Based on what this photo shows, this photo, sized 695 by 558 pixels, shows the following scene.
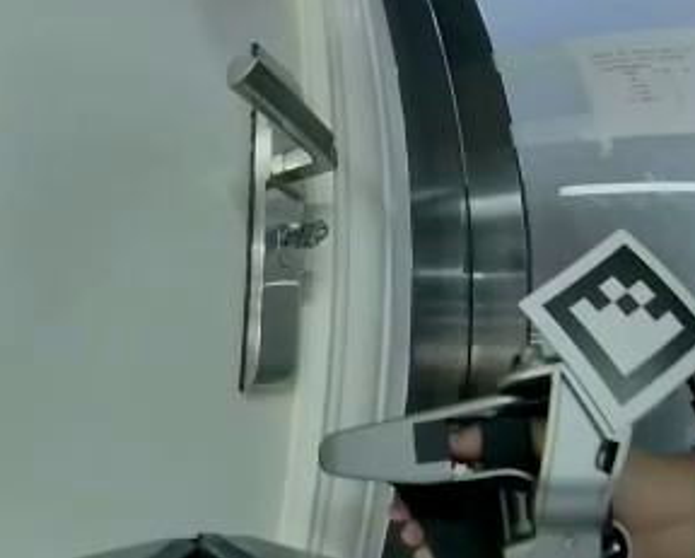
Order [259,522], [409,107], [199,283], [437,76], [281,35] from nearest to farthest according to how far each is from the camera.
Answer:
1. [199,283]
2. [259,522]
3. [281,35]
4. [409,107]
5. [437,76]

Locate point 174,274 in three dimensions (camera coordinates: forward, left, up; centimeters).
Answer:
(22.3, 11.0, 0.7)

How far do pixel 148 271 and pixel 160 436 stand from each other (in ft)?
0.35

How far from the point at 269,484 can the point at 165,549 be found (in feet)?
0.83

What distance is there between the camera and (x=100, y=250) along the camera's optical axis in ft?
0.56

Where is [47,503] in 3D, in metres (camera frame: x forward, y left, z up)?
(0.116, 0.144, -0.112)

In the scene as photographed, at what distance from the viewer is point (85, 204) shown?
0.17 metres

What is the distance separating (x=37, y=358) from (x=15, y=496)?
2.89 inches

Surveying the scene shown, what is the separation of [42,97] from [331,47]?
1.204 ft

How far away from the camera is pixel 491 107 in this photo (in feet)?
2.54

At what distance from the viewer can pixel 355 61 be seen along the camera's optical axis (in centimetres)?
46.9

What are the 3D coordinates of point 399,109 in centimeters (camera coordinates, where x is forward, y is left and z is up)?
(65.8, -9.9, 28.6)

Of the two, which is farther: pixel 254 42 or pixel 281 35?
pixel 281 35

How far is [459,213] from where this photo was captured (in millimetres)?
723

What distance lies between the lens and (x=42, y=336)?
133 mm

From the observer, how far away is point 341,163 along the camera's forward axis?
0.41 meters

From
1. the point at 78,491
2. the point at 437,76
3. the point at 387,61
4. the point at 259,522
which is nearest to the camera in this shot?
the point at 78,491

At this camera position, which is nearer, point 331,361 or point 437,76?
point 331,361

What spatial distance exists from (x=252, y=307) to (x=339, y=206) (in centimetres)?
15.3

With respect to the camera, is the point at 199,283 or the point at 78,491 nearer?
the point at 78,491

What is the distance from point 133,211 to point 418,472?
21.2cm

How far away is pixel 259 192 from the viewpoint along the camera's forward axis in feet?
1.02

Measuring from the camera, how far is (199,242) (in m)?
0.25
